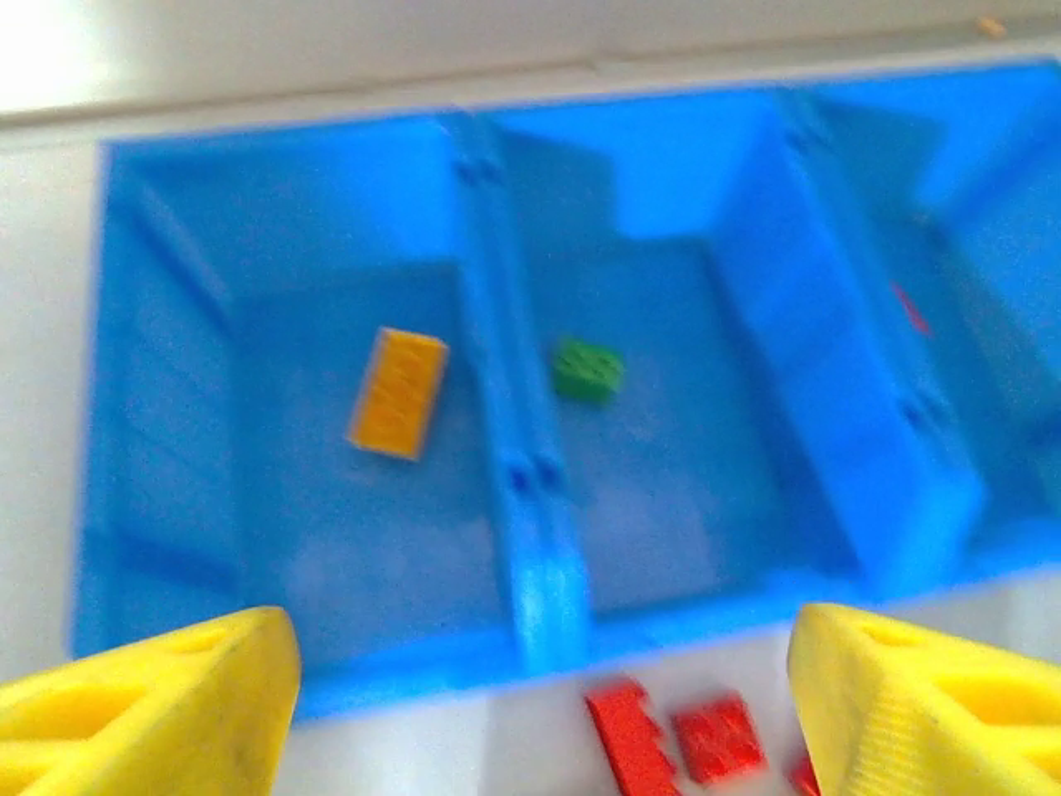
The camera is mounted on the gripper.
Report the point-to-point distance between the blue tray at [151, 332] and the orange brick at [400, 393]. No need to be exact. Don't use digits.
One hundred eleven millimetres.

width of the orange brick? No need to be exact. Don't use digits.
Thirty-five millimetres.

Let me know the depth of the orange brick. No need to be exact. Don't use digits.
Three hundred twenty-six millimetres.

